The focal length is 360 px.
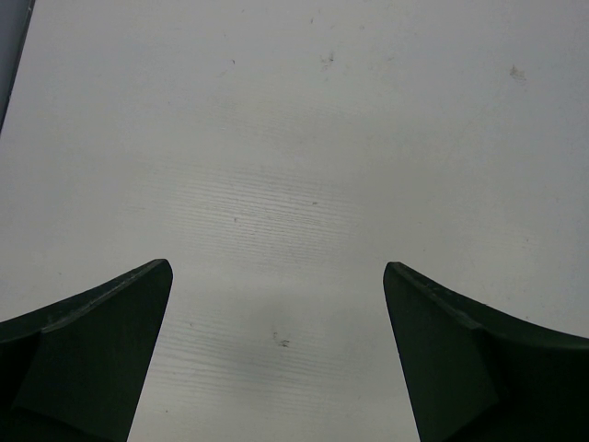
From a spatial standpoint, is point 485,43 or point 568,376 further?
point 485,43

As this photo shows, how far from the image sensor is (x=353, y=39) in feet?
1.160

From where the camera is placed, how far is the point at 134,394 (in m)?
0.116

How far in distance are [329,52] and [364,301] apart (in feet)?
0.791

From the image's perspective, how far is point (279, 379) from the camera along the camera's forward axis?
31.4cm

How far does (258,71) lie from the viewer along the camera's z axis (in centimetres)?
34.3

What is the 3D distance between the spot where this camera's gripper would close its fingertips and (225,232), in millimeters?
183

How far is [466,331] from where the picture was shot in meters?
0.081

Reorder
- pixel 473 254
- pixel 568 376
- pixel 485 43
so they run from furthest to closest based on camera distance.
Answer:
pixel 485 43, pixel 473 254, pixel 568 376

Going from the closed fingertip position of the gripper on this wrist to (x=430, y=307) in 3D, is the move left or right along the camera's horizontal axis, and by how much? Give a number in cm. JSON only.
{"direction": "right", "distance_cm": 4.5}

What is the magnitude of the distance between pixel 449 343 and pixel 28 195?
0.358 m

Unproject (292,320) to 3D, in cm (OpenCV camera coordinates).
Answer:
(0.2, 8.3, 32.0)

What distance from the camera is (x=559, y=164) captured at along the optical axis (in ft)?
1.167

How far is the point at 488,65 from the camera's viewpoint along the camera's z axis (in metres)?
0.362

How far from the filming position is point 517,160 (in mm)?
353

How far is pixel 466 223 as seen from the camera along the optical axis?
1.121 feet

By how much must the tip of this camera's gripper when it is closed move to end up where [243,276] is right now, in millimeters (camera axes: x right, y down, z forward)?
(-36, 27, 172)

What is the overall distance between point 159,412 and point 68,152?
24.3 cm

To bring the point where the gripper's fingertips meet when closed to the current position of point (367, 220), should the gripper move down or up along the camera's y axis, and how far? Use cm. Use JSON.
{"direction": "up", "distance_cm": 2.3}

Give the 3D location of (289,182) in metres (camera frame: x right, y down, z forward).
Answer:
(0.000, -0.041, 0.333)

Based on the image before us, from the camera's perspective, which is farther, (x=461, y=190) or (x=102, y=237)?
(x=461, y=190)

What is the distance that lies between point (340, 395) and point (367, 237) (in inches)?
5.63

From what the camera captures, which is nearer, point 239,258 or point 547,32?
point 239,258

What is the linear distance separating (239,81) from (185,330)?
9.19 inches

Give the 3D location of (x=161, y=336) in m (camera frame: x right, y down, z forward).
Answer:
(-0.111, 0.095, 0.311)

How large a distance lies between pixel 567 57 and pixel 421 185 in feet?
0.703

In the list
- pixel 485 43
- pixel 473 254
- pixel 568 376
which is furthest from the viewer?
pixel 485 43
